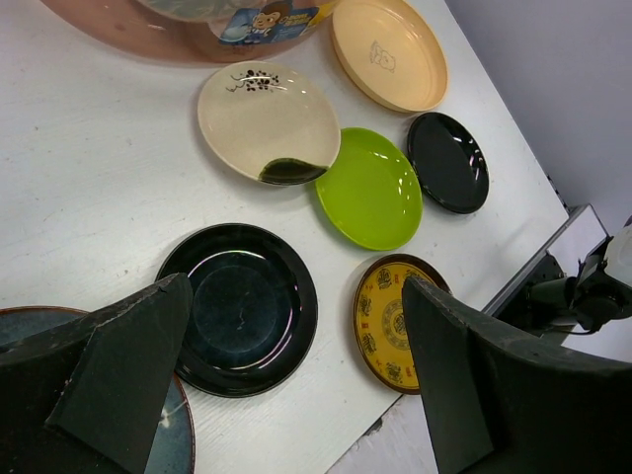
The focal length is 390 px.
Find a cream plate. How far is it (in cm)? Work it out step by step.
Position in the image: (269, 122)
Edges: (213, 76), (325, 171)
Size in the image = sqrt((325 - 213)^2 + (171 - 76)^2) = 147 px
True size ≈ 15.2 cm
Depth = focal length * true size / size in the image = 390 * 15.2 / 147 = 40.3 cm
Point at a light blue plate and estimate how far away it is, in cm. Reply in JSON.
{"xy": [172, 456], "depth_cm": 28.3}
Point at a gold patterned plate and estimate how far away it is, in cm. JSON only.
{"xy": [378, 315], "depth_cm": 42.3}
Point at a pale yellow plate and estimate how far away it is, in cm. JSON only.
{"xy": [389, 51], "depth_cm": 55.4}
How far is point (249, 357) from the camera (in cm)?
34.2
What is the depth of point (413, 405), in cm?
41.6
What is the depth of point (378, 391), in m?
0.40
